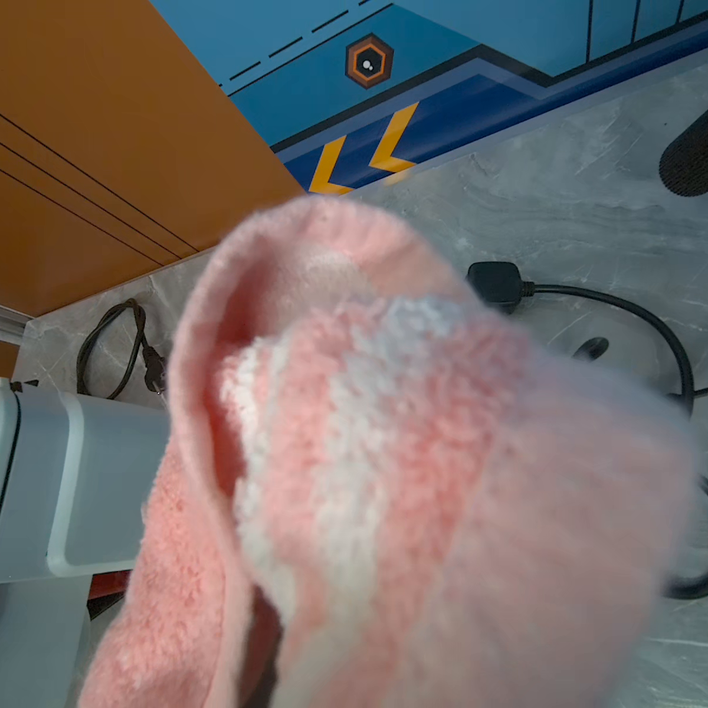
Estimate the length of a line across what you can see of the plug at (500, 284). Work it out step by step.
Actual size ≈ 4.6 cm
Edges: (479, 262), (518, 303)
Size in the image = sqrt((518 - 479)^2 + (303 - 262)^2) = 57 px
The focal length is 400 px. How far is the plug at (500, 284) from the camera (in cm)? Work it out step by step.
Depth = focal length * actual size / size in the image = 400 * 4.6 / 57 = 32.3 cm
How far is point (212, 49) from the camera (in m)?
0.353
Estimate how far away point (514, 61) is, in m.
0.389
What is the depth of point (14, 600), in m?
0.214
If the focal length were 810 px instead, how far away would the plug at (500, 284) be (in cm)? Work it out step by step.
Depth = focal length * actual size / size in the image = 810 * 4.6 / 57 = 65.4 cm
